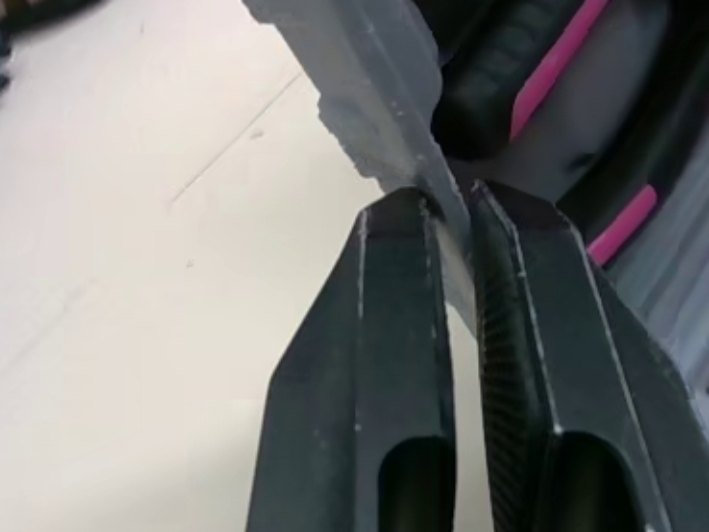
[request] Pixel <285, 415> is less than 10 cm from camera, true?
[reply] yes
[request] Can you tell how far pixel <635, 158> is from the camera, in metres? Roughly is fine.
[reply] 0.14
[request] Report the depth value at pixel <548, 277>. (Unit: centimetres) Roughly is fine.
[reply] 7
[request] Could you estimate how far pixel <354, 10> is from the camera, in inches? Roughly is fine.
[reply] 3
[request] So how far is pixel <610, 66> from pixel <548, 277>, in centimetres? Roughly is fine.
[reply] 8
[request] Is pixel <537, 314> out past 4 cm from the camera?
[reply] yes
